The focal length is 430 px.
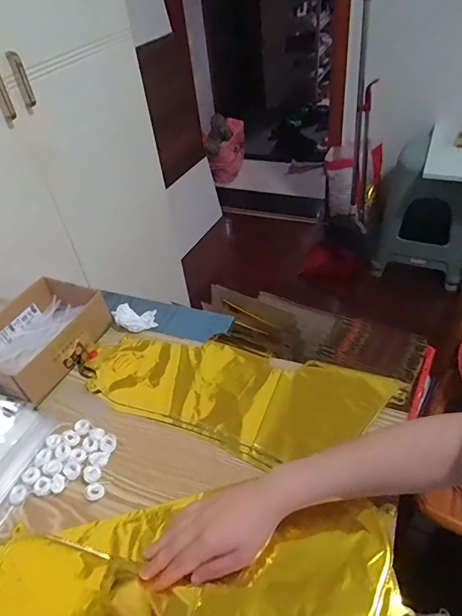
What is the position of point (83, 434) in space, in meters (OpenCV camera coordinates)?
(-0.189, 0.162, 0.554)

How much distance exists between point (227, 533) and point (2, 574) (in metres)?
0.241

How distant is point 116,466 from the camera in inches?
20.66

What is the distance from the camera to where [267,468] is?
50.9 cm

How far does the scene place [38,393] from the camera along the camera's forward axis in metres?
0.592

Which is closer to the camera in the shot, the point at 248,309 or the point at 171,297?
the point at 248,309

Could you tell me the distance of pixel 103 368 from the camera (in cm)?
63.7

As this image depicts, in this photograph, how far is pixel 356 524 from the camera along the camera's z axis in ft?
1.491

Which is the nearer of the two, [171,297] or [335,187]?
[171,297]

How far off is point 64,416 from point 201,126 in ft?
8.084

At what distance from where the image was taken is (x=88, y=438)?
1.798 feet

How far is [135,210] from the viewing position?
5.001 feet

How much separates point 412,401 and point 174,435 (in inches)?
23.47

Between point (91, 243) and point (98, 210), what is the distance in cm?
12.4

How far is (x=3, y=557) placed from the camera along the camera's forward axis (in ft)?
1.502

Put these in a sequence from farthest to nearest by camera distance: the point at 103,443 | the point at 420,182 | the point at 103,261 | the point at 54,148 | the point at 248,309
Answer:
the point at 420,182
the point at 103,261
the point at 54,148
the point at 248,309
the point at 103,443

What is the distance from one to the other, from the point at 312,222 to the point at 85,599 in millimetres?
2093

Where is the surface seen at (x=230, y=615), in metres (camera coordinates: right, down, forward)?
(0.000, 0.285, 0.402)

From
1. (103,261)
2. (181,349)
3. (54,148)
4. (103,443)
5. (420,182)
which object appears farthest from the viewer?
(420,182)

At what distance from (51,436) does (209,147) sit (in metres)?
2.536

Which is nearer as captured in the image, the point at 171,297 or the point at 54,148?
the point at 54,148

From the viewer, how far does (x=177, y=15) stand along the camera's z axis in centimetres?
233.7

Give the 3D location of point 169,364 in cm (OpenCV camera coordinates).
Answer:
(-9.0, 8.3, 62.9)
